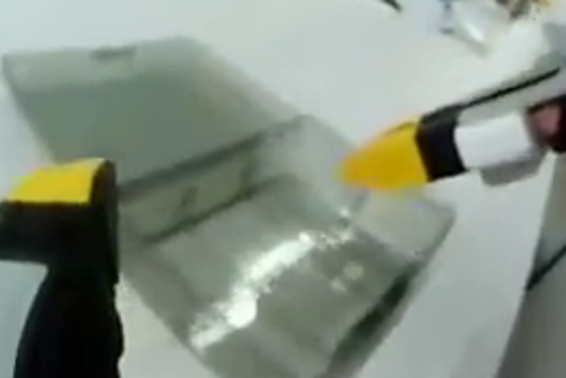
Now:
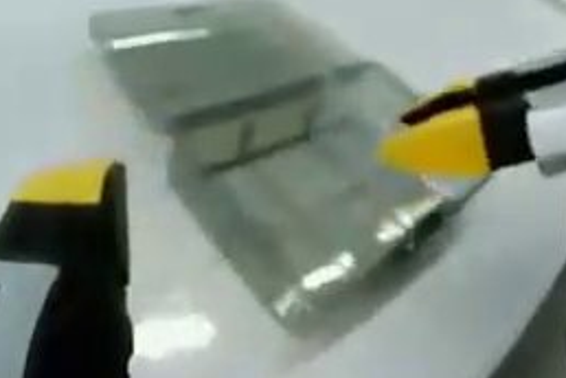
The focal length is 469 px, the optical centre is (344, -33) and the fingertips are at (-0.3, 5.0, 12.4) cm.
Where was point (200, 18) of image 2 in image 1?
[122, 64]
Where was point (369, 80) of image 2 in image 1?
[305, 134]
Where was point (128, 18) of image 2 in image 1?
[43, 61]
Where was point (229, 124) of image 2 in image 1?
[166, 187]
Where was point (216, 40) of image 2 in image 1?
[141, 90]
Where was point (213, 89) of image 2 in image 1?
[144, 146]
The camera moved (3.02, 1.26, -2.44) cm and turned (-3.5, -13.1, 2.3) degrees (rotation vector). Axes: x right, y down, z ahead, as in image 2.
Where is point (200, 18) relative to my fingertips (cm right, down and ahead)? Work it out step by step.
Match in image 1: (122, 64)
Lens distortion: too large to triangulate
Depth ≈ 34.2 cm
Right of the camera ≈ -10.9 cm
Down from the camera ≈ 3.9 cm
From the fingertips = (right, down, depth) - fingertips = (-10.9, 3.9, 34.2) - (-0.3, 5.0, 12.4) = (-10.6, -1.1, 21.8) cm
If I closed now, would that point be between the fingertips? no
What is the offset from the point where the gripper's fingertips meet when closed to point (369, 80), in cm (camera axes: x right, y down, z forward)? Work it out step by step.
Match in image 1: (305, 134)
Lens distortion: small
Corrected for the turn = (305, 134) rotated by (3.5, 13.1, -2.3) degrees = (419, 103)
Parallax in x = 419 - 369 = 50 px
Pixels from centre = 419 - 344 = 75 px
Depth = (focal length * move right - pixels from centre * move ahead) / parallax = (469 * 3.02 - 75 * (-2.44)) / 50 = (1416.38 - (-183)) / 50 = 1599.38 / 50 = 32.0 cm
Right of the camera = (x - centre x) * depth / focal length = (369 - 344) * 32.0 / 469 = 1.7 cm
Down from the camera = (y - centre y) * depth / focal length = (80 - (-33)) * 32.0 / 469 = 7.7 cm
From the fingertips = (right, down, depth) - fingertips = (1.7, 7.7, 32.0) - (-0.3, 5.0, 12.4) = (2.0, 2.7, 19.6) cm
If I closed now, would that point be between the fingertips? no
